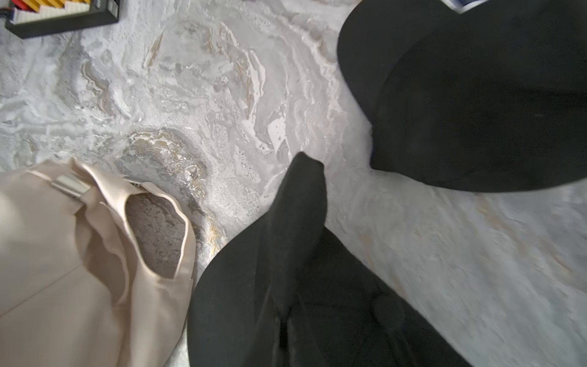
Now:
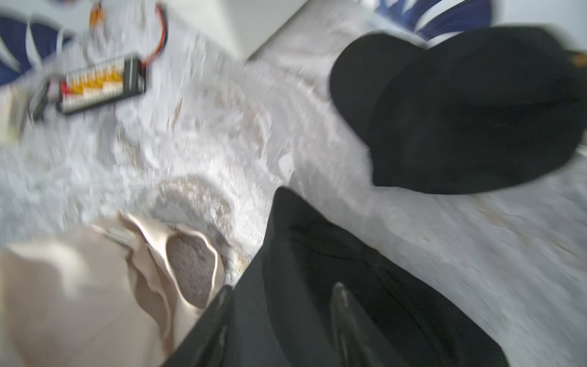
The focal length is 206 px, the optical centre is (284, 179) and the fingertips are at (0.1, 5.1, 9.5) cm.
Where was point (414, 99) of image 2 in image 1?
[439, 73]
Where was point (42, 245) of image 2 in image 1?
out of view
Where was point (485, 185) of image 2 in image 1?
[499, 185]
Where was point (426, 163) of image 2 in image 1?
[439, 151]
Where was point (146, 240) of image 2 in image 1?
[103, 196]
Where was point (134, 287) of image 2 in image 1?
[84, 246]
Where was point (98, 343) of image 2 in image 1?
[30, 308]
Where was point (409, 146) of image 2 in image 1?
[423, 127]
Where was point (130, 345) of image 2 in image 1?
[71, 313]
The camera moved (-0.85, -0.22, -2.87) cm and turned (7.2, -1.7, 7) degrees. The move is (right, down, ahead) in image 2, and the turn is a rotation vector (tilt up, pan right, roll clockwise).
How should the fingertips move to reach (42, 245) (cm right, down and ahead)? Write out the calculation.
Match in image 1: out of view, so can't triangulate
Estimated depth ≈ 17.3 cm
Right of the camera ≈ -20.5 cm
Down from the camera ≈ 5.2 cm
From the fingertips = (right, down, depth) - fingertips = (-20.5, 5.2, 17.3) - (0.1, 5.1, 9.5) = (-20.6, 0.1, 7.8) cm
Between the fingers? no
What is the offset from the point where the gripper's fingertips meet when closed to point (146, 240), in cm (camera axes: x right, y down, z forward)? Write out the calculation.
Match in image 1: (103, 196)
Lens distortion: small
With the camera's turn undone = (103, 196) rotated by (-7.2, 1.7, -7) degrees = (114, 243)
Disparity in x = 114 - 146 = -32 px
Pixels from centre = 114 - 284 = -170 px
Depth = (focal length * move right - pixels from centre * move ahead) / disparity = (206 * (-0.85) - (-170) * (-2.87)) / (-32) = (-175.1 - 487.9) / (-32) = -663 / (-32) = 20.7 cm
Right of the camera ≈ -13.9 cm
Down from the camera ≈ 5.8 cm
From the fingertips = (right, down, depth) - fingertips = (-13.9, 5.8, 20.7) - (0.1, 5.1, 9.5) = (-14.0, 0.7, 11.2) cm
Between the fingers? no
